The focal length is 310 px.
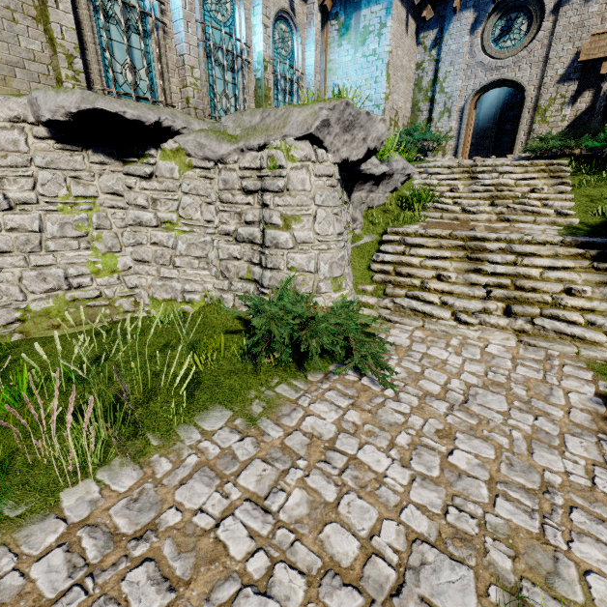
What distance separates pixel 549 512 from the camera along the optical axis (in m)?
3.00

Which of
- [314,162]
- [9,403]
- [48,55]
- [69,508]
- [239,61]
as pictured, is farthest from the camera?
[239,61]

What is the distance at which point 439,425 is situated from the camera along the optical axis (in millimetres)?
3985

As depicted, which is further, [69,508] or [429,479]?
[429,479]

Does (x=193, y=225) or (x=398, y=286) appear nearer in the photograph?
(x=193, y=225)

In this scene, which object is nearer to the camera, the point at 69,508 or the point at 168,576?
the point at 168,576

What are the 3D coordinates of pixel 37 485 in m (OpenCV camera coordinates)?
(-2.49, 1.70, 2.87)

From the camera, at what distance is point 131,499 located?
2807 mm

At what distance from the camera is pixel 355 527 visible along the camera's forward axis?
2729mm

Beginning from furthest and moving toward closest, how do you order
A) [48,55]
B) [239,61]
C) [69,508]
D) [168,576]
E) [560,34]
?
[560,34] → [239,61] → [48,55] → [69,508] → [168,576]

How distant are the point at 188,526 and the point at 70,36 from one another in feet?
29.3

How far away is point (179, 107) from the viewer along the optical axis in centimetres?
872

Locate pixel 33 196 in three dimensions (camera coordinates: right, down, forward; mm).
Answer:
(-5080, -2008, 5790)

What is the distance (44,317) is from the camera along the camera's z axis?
6.03 meters

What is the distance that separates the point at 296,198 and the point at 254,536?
489 centimetres

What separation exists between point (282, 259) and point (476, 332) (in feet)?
12.8

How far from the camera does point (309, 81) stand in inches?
495

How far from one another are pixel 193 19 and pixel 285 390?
980cm

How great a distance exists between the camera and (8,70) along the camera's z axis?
591cm

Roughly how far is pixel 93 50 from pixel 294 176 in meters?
5.68

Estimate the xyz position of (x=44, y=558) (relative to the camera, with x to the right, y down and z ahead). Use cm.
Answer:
(-198, 195, 234)

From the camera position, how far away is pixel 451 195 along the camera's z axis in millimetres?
9795

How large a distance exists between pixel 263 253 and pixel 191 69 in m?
6.21
